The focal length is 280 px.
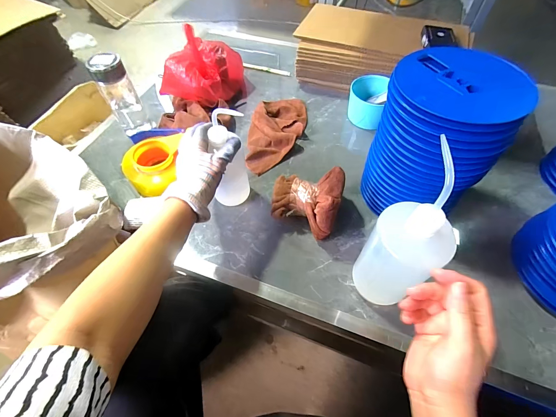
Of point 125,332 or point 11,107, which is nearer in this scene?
point 125,332

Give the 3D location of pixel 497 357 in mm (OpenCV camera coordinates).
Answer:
(319, 217, 407)

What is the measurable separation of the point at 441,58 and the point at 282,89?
1.488 feet

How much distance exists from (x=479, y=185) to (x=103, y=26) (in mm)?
2418

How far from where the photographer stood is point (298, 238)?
1.684 ft

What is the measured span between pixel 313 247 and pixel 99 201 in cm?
37.2

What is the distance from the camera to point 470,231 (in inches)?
20.33

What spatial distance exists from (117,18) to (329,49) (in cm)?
195.9

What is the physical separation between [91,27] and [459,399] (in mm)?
2631

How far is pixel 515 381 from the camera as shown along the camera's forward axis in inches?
15.29

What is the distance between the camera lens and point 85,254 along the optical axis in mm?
441

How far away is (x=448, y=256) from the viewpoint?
1.038 feet

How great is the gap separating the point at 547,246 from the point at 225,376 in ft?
2.55

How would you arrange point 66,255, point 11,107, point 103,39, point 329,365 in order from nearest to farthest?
point 66,255
point 329,365
point 11,107
point 103,39

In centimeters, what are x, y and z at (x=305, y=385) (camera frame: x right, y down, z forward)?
(7.4, 48.6, 76.7)

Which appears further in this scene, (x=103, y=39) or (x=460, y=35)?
(x=103, y=39)

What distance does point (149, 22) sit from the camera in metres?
1.92

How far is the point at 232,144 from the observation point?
43.0cm

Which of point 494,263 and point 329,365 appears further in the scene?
point 329,365

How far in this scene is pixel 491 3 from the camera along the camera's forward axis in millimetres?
932

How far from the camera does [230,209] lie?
55.2 centimetres

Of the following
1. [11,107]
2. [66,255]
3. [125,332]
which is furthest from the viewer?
[11,107]

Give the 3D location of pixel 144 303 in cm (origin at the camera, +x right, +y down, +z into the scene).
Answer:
(-14.5, 10.4, 30.4)
